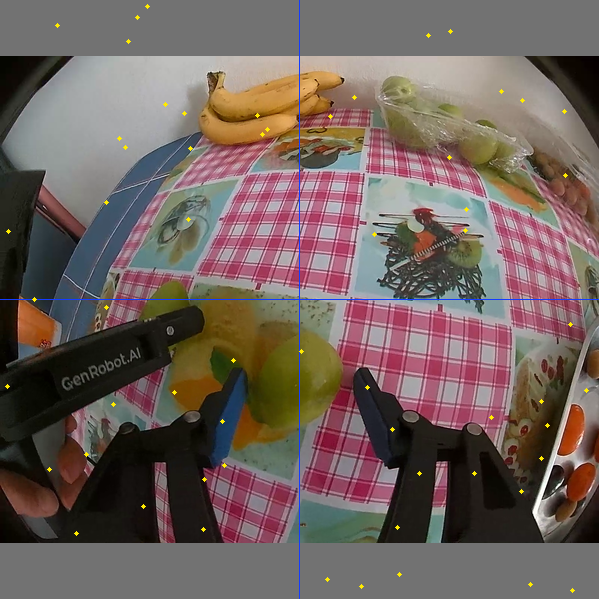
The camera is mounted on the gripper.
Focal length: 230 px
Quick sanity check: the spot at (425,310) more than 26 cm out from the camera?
No
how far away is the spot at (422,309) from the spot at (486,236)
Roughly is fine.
10 cm
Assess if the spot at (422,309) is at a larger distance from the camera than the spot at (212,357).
No
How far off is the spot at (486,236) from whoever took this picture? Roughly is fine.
13 cm
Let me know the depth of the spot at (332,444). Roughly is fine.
12 cm
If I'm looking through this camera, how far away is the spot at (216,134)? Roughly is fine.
24 cm
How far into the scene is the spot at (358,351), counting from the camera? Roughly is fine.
13 cm
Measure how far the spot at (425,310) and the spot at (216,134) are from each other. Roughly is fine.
34 cm
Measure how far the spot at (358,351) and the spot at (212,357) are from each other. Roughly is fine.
10 cm
